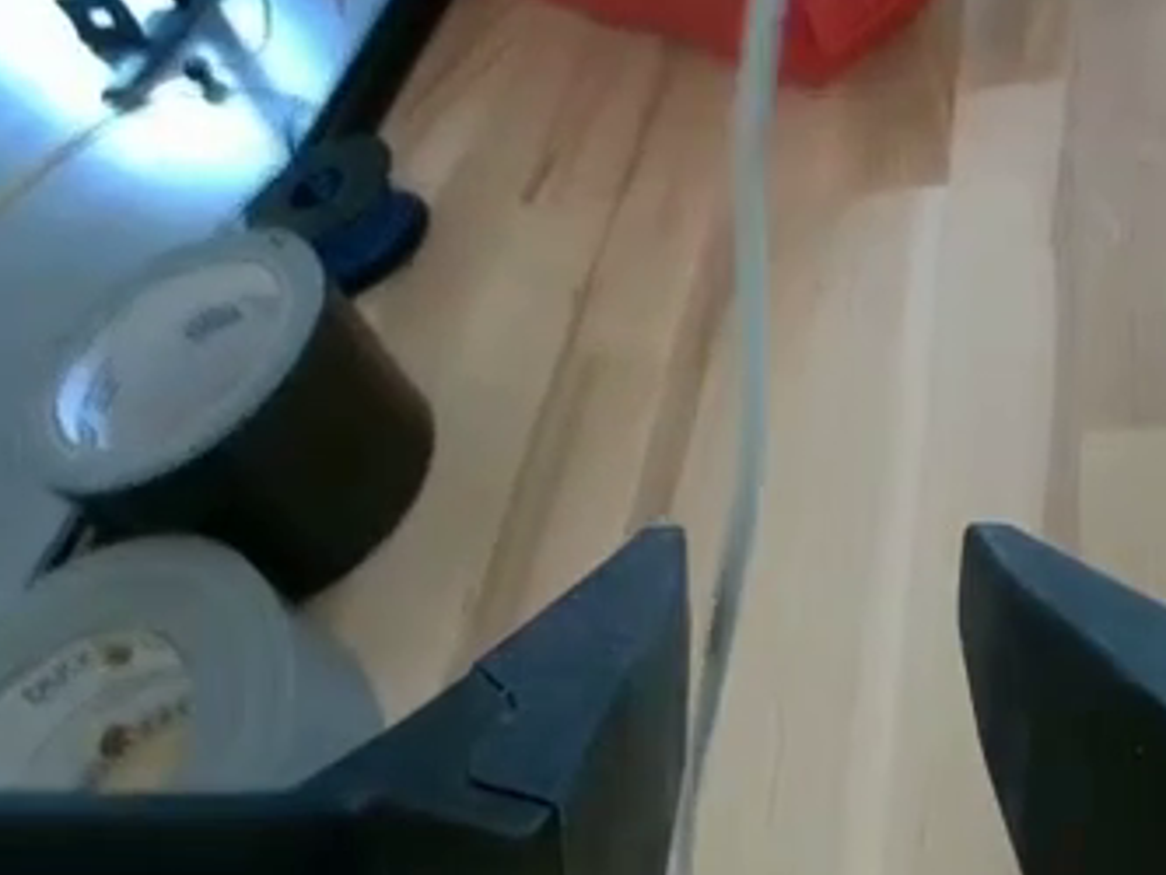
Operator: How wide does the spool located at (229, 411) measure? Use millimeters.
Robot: 101mm
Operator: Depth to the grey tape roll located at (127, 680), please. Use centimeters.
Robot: 33.5cm
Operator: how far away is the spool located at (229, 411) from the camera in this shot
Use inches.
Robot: 13.4in
